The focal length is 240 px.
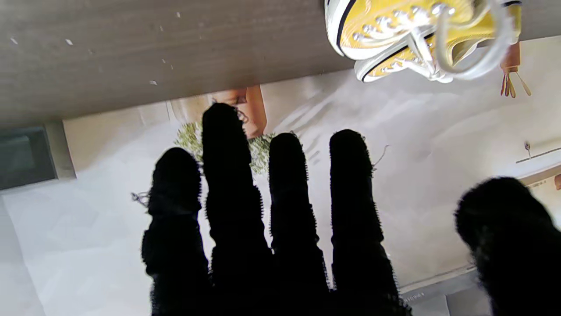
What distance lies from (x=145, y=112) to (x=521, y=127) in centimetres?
88.3

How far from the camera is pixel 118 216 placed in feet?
1.592

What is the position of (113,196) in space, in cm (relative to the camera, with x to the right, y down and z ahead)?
(-33.5, 7.1, 48.4)

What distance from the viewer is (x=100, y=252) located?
0.477 metres

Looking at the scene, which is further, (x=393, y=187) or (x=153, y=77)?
(x=393, y=187)

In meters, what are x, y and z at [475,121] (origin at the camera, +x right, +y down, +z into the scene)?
(0.481, -0.098, 0.580)

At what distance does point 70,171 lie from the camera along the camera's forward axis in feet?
1.537

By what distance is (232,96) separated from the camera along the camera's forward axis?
513 millimetres

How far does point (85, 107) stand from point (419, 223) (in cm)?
73.0

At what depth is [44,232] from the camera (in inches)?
18.07

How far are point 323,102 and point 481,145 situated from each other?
406mm

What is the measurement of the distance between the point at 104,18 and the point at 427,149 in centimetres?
63.6

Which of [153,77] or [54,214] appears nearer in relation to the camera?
[153,77]

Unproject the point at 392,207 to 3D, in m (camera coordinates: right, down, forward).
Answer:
(0.274, 0.110, 0.576)

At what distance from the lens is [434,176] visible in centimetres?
57.7

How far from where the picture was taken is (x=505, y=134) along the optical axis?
0.582 meters

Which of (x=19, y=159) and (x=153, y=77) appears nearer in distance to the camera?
(x=153, y=77)

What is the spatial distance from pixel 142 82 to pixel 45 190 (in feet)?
1.125

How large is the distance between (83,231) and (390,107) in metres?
0.718

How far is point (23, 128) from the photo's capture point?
0.427m

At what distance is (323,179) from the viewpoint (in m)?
0.562
